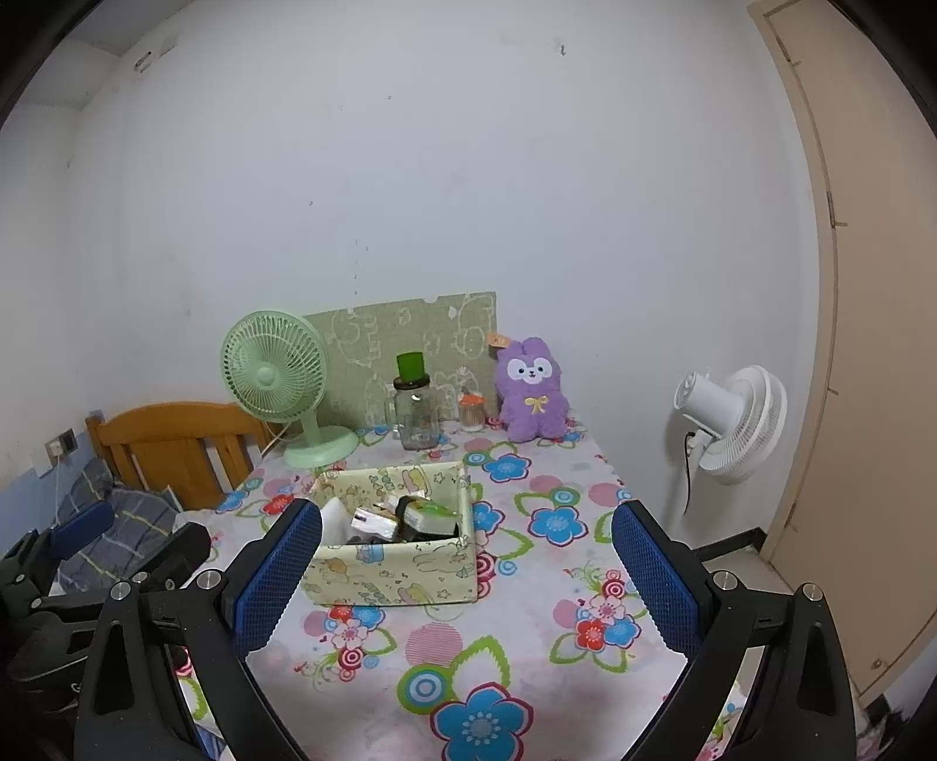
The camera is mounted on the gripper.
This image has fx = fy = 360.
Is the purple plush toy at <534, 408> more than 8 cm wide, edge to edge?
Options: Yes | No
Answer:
Yes
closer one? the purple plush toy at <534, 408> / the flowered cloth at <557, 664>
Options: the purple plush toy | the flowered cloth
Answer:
the flowered cloth
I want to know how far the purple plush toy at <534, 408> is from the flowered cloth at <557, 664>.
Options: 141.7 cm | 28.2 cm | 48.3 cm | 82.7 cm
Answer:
48.3 cm
